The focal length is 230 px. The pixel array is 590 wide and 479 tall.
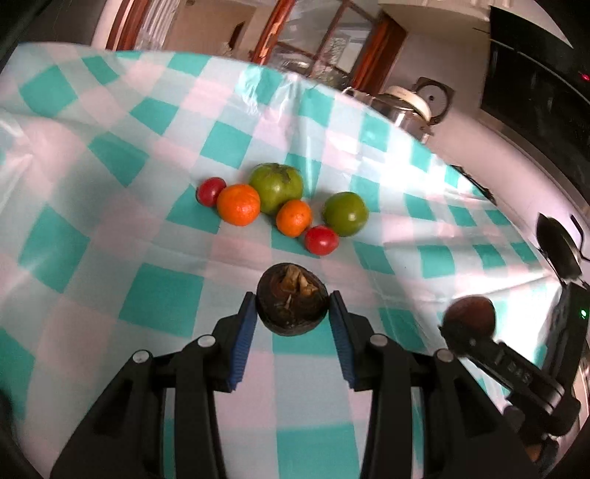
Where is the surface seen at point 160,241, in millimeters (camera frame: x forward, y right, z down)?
(180, -119, -1)

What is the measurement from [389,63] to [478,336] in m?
1.645

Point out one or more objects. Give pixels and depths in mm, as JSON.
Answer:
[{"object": "table", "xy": [111, 228], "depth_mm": 155}]

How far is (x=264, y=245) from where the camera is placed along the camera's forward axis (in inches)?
9.09

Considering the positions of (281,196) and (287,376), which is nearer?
(287,376)

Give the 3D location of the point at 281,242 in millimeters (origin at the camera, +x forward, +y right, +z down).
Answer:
(244, -13, -1)

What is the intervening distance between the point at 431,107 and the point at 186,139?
3.915 ft

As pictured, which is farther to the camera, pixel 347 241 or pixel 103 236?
pixel 347 241

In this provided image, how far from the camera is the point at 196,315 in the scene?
0.478ft

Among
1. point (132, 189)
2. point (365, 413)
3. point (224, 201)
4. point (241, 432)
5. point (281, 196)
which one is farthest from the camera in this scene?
point (281, 196)

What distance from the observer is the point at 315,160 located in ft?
1.016

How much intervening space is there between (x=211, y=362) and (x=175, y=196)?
19.8cm

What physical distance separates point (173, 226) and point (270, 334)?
0.449ft

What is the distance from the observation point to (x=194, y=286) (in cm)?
16.3

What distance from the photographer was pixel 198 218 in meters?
0.221

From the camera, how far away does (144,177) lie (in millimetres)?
173

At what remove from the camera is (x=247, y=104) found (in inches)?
10.75

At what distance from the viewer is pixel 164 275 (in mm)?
157
